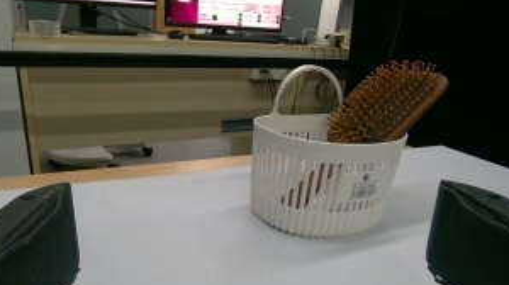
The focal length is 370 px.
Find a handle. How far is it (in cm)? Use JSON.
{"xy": [287, 78], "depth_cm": 40.0}
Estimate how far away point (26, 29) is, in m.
1.354
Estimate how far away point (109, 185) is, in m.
0.458
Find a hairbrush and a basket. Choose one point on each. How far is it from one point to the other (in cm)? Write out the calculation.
Hairbrush: at (396, 94), depth ~ 38.6 cm
Basket: at (321, 180), depth ~ 33.9 cm
Offset in the image plane ~ 13.0 cm
Depth offset = 38.6 - 33.9 = 4.7 cm
Distance = sqrt(offset in the image plane**2 + depth offset**2) = sqrt(13.0**2 + 4.7**2) = 13.8 cm
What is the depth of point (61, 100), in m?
1.375
